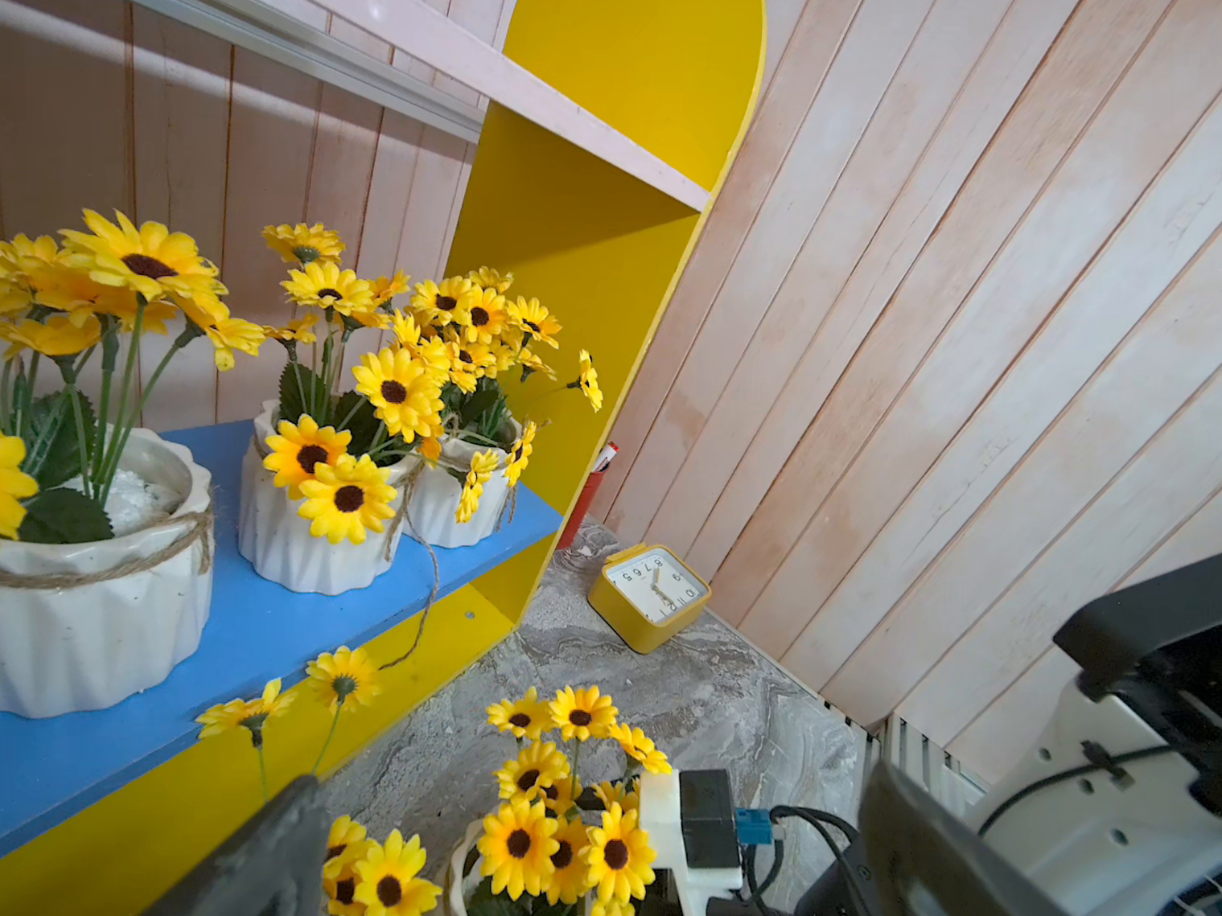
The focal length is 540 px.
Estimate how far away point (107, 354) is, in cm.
18.9
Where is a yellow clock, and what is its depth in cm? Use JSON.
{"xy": [647, 597], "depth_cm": 62.3}
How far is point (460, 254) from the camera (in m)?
0.463
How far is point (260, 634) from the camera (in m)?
0.277
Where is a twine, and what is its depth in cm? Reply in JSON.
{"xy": [202, 520], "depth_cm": 22.3}
